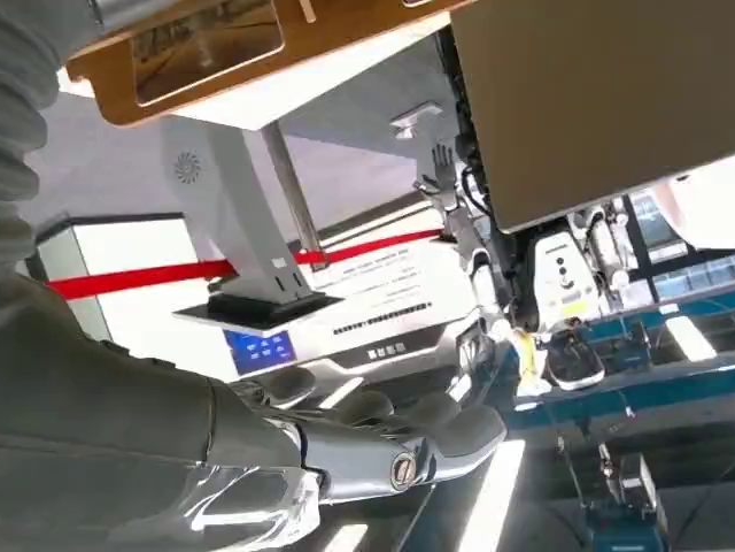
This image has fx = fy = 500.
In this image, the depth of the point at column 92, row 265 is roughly 10.6 feet.
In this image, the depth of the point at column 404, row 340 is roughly 27.2 feet.
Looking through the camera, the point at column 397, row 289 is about 26.9 feet away.
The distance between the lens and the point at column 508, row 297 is 6.9 feet.
